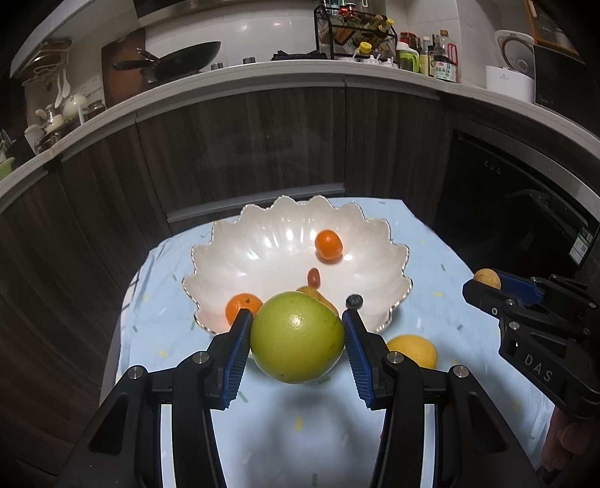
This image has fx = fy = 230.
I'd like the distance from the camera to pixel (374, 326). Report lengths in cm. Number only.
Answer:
21.3
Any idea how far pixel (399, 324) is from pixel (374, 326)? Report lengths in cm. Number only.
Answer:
7.6
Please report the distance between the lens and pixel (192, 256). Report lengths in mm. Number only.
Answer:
289
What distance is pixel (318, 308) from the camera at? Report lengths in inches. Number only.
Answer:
4.1
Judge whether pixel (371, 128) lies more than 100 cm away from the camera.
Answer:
No.
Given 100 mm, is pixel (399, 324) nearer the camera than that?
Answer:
No.
